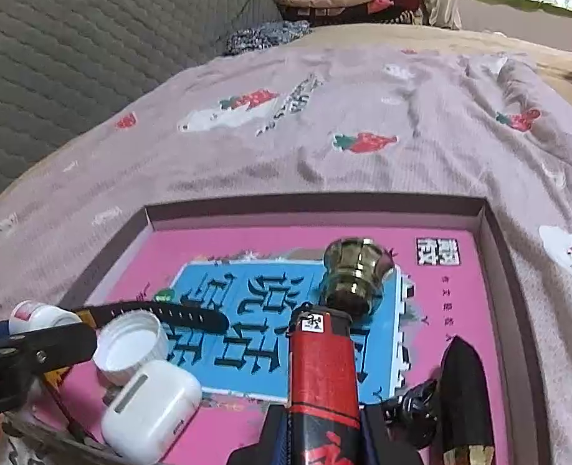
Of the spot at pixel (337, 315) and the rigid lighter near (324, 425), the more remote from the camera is the spot at pixel (337, 315).
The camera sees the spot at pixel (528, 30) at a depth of 79.2 inches.
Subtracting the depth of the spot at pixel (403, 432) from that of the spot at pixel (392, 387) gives 1.1 inches.
